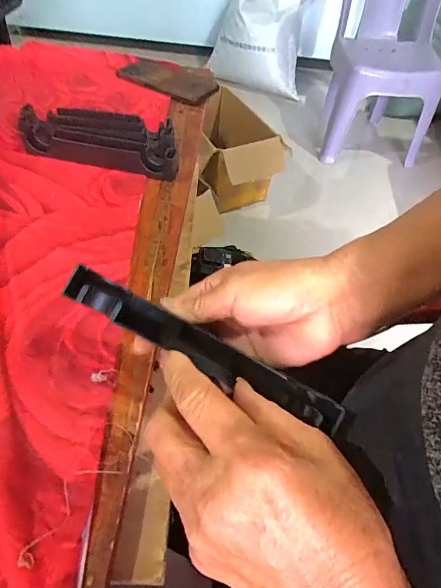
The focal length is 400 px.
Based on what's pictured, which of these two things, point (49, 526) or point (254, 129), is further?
point (254, 129)

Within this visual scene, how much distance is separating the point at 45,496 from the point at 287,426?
0.173 meters

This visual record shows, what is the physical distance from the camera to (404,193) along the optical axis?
1.401 m

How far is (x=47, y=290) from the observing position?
1.223ft

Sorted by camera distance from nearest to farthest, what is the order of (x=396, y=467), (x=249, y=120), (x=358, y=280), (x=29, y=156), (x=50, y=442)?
(x=396, y=467), (x=358, y=280), (x=50, y=442), (x=29, y=156), (x=249, y=120)

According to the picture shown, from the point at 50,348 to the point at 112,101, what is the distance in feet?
1.423

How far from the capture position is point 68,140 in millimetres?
491

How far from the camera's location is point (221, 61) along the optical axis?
167.3 cm

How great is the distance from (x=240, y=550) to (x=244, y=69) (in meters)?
1.813

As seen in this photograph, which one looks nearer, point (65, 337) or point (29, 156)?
point (65, 337)

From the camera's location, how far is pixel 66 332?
343 mm

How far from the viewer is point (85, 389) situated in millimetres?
316

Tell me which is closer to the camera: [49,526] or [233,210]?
[49,526]

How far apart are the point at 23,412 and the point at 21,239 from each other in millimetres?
189

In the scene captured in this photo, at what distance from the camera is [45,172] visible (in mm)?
490

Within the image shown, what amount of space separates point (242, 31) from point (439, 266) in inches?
61.71

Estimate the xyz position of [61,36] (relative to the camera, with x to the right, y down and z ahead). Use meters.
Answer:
(-0.731, -1.186, 1.836)

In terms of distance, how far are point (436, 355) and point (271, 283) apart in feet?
0.322

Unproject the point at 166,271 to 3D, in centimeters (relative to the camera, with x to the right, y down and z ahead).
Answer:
(-5.5, -2.3, 40.2)

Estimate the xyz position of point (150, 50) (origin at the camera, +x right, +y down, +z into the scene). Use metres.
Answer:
(-0.323, -1.128, 1.849)

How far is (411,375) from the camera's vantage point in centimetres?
29.2

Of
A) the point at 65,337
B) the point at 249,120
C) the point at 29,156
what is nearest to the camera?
the point at 65,337

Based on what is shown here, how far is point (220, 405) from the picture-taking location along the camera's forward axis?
187mm
